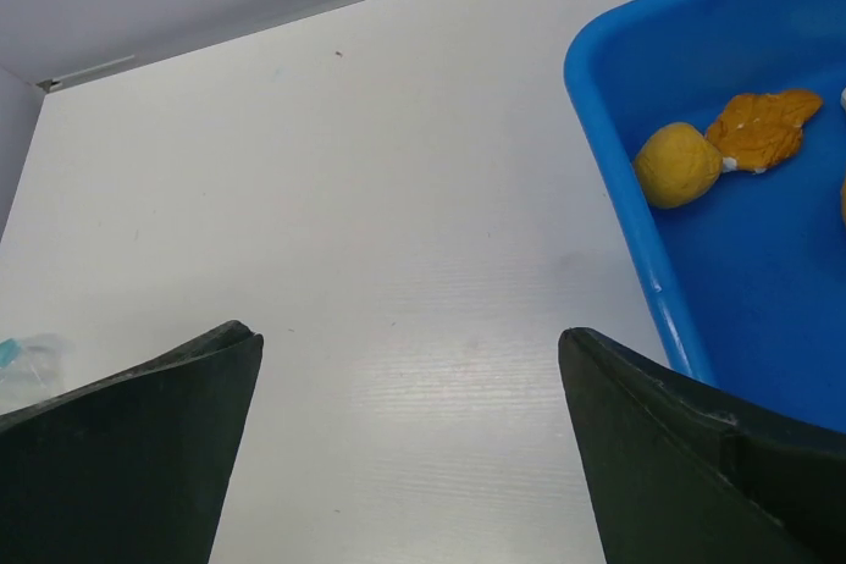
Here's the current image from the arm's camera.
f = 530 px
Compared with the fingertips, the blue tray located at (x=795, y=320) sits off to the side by 26.5 centimetres right.
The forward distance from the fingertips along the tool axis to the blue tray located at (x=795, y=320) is 12.3 centimetres.
